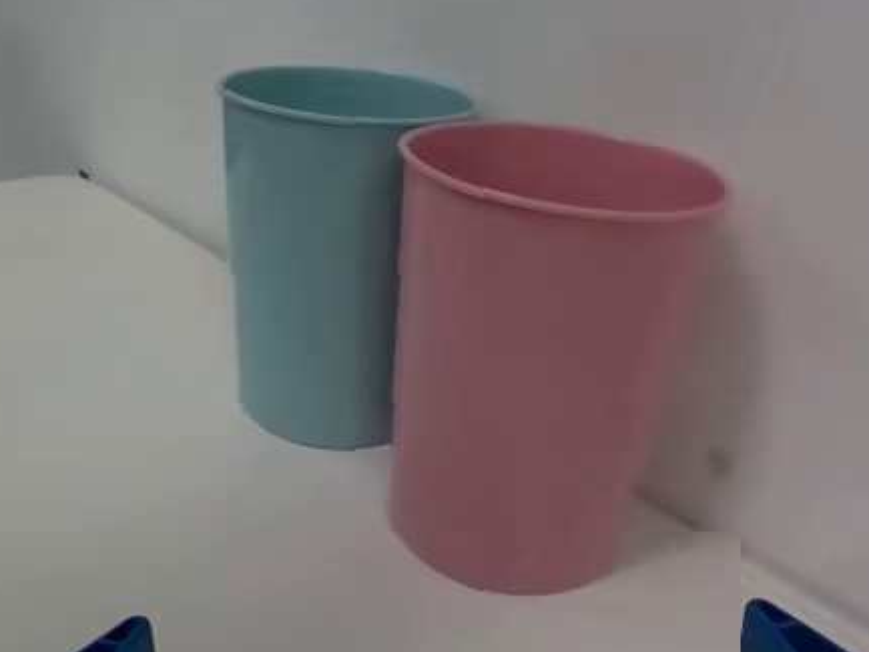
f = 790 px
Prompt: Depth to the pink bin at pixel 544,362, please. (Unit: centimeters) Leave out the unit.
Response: 37

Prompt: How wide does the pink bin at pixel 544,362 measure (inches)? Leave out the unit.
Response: 6

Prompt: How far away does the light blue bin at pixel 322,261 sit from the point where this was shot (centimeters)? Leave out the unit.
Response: 47

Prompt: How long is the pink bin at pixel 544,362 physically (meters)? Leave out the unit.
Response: 0.26

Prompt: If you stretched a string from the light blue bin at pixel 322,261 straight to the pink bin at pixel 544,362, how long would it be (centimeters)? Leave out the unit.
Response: 17

